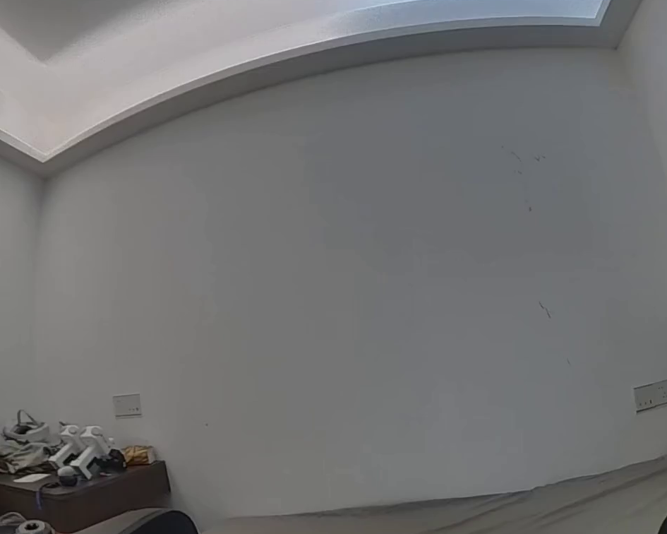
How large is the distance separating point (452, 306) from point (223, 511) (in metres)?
1.24

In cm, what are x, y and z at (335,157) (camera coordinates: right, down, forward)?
(-0.3, -45.3, 163.5)

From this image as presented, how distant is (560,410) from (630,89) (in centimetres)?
148.4

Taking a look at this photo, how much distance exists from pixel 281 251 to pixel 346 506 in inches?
39.46

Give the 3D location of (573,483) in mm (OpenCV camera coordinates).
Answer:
(805, 748, 1064)

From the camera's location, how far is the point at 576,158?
1.38 m

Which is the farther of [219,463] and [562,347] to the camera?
[219,463]

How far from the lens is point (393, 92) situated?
5.416 feet

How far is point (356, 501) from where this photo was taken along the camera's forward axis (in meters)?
1.30

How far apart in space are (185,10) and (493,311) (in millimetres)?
2009

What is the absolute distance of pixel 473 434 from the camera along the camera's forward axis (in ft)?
4.09

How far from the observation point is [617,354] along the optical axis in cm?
116.6

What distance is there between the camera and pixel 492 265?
4.494 ft

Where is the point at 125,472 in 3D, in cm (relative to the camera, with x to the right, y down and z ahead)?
(-86.7, 75.3, 133.5)

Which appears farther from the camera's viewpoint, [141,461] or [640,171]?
[141,461]

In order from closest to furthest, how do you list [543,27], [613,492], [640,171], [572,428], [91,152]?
[613,492] → [572,428] → [640,171] → [543,27] → [91,152]

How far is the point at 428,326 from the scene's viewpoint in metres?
1.38

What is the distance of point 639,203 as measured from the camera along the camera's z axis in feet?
4.15

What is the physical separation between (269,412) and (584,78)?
1962 millimetres

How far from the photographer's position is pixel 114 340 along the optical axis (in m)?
1.73

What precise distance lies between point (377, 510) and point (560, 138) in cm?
162.8

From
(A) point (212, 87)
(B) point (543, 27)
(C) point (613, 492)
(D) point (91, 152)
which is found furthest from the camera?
(D) point (91, 152)

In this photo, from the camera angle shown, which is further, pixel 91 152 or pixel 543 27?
pixel 91 152
